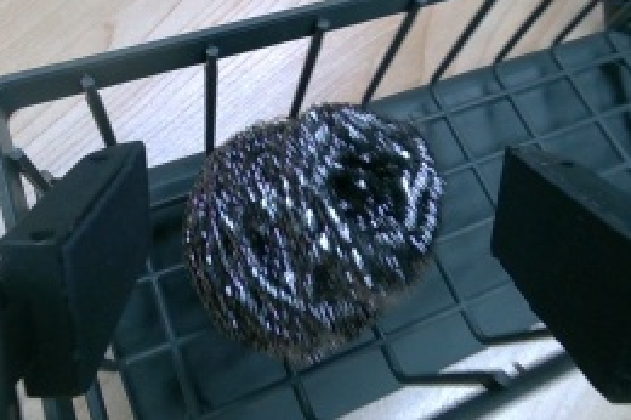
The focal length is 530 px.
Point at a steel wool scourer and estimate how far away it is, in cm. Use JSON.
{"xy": [309, 222], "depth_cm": 10.0}
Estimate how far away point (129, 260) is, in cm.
8.6
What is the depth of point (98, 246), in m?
0.07
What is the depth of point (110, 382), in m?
0.17
